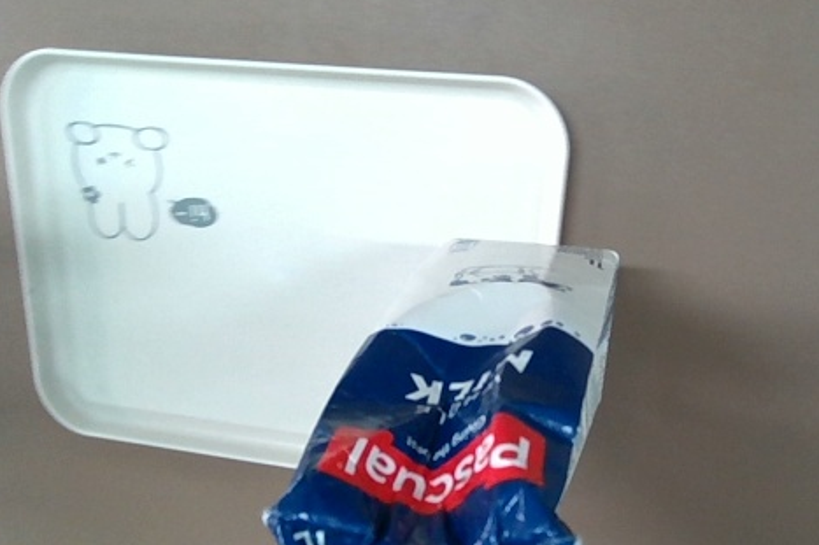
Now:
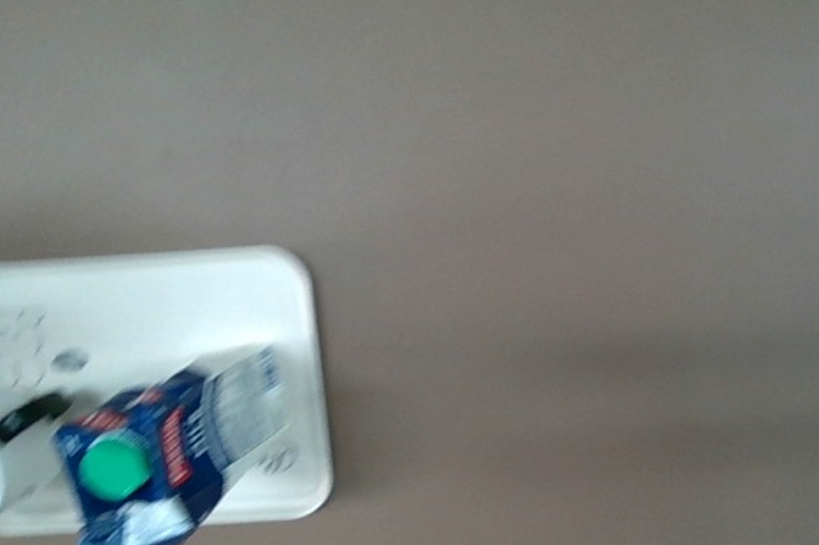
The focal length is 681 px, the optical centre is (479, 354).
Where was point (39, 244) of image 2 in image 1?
[179, 28]
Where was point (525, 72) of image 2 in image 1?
out of view
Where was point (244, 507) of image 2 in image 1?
hidden
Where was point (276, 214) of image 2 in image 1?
[542, 26]
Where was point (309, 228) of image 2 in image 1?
[590, 57]
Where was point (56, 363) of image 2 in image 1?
[178, 211]
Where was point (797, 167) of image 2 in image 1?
out of view
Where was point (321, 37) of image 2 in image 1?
out of view
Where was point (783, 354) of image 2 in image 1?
out of view
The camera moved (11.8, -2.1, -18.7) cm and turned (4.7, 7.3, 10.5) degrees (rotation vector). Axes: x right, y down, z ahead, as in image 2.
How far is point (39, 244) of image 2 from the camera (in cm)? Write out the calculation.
Match in image 1: (179, 28)
Lens distortion: small
Without the rotation = (179, 28) rotated by (-4.7, -7.3, -10.5) degrees = (28, 143)
Disparity in y = 143 - 244 = -101 px
Pixels from centre = 143 - 354 = -211 px
Depth = (focal length * move down - pixels from centre * move ahead) / disparity = (681 * (-2.1) - (-211) * (-18.7)) / (-101) = (-1430.1 - 3945.7) / (-101) = -5375.8 / (-101) = 53.2 cm
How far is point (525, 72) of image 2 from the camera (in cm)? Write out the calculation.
Match in image 1: out of view, so can't triangulate
Depth by eye ≈ 49.5 cm
